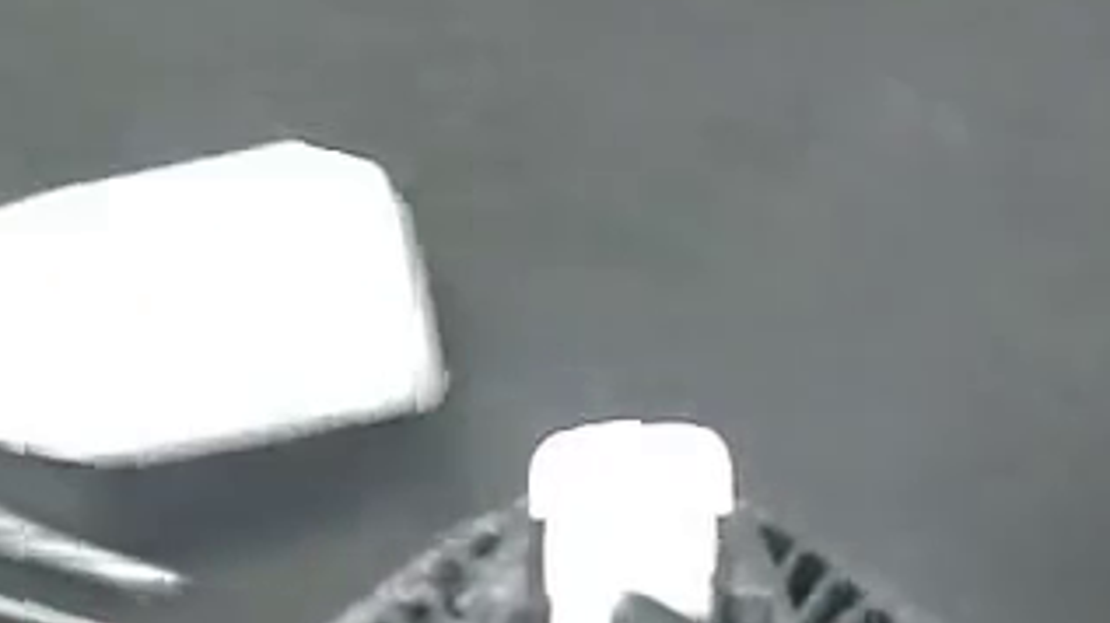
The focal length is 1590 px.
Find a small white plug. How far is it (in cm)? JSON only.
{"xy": [632, 523], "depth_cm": 12.7}
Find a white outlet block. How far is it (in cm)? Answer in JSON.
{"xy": [176, 313], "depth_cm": 18.8}
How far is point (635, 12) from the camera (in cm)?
22.0
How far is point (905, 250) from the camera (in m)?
0.21
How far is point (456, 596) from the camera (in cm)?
11.9
